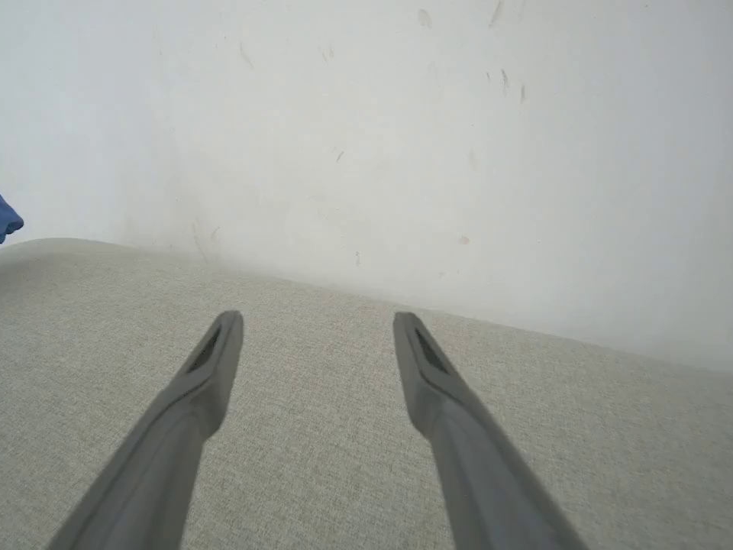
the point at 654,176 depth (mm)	367
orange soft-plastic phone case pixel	Not in the image
